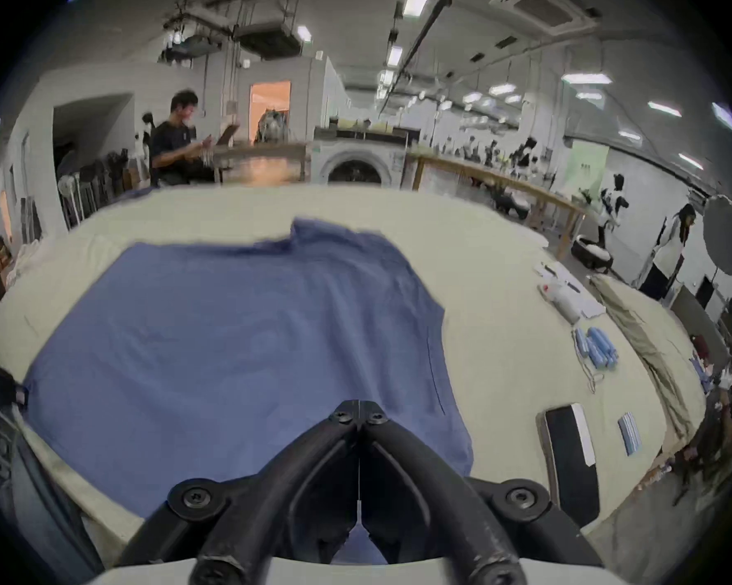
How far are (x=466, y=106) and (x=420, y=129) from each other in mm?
1817

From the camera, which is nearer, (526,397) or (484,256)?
(526,397)

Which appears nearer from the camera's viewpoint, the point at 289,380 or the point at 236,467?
the point at 236,467

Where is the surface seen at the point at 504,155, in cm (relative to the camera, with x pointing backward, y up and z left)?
(-502.8, 377.1, -381.5)

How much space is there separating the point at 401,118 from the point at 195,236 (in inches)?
317.64

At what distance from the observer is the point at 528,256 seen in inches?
22.53

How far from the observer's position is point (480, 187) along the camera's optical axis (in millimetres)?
5471

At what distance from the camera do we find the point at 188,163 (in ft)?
4.44

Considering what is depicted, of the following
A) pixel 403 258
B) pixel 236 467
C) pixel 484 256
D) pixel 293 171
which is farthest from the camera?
pixel 293 171

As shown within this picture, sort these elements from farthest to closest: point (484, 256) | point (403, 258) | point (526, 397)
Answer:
point (484, 256)
point (403, 258)
point (526, 397)

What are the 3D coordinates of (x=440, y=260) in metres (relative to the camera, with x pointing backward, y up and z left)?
(-0.460, 0.065, -0.152)

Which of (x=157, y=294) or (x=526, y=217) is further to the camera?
(x=526, y=217)

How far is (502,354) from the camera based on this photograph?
0.28 meters

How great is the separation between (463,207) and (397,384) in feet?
2.89

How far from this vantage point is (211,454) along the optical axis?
144mm

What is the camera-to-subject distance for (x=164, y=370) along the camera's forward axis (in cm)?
19.4

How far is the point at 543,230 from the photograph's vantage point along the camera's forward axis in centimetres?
333.8

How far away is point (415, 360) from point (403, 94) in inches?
332.43

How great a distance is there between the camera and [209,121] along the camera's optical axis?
152.07 inches

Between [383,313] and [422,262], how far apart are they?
0.19 meters

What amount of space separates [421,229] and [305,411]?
0.51 metres

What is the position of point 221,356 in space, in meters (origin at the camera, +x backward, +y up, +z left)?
(-0.229, -0.073, 0.166)

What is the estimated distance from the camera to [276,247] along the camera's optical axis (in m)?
0.40
